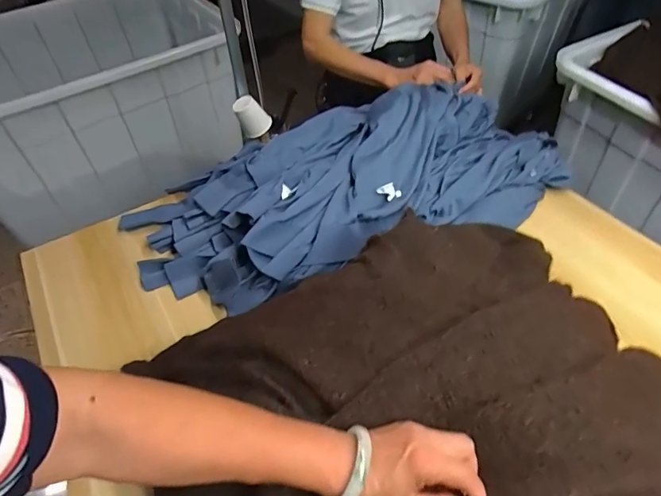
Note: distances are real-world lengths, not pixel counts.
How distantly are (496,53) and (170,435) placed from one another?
172.1cm

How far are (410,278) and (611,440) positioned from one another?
23.8cm

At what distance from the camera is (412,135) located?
2.769 feet

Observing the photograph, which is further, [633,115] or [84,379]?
[633,115]

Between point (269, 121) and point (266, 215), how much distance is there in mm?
247

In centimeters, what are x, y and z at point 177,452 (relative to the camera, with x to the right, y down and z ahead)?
(-11.5, 15.3, 33.5)

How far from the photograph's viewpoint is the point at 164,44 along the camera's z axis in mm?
1656

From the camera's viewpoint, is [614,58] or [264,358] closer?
[264,358]

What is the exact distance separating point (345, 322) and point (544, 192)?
24.70 inches

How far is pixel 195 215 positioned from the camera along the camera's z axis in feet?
2.76

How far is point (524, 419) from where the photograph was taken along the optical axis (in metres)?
0.39

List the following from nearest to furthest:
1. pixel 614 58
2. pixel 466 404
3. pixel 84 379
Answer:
pixel 84 379, pixel 466 404, pixel 614 58

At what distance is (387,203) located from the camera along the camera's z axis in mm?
754

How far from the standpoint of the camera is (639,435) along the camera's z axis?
14.89 inches

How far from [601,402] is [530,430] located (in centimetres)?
7.0

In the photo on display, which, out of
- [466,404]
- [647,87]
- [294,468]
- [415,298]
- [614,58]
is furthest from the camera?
[614,58]

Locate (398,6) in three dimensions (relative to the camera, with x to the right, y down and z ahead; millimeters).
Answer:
(186, -660, 1223)

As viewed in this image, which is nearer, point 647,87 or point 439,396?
point 439,396

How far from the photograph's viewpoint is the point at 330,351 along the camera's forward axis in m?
0.44

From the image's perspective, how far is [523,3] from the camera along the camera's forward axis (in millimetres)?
1500

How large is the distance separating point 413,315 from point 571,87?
40.26 inches

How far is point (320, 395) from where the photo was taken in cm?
42.5

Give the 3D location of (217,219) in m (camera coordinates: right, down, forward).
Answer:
(-0.207, -0.052, 0.818)
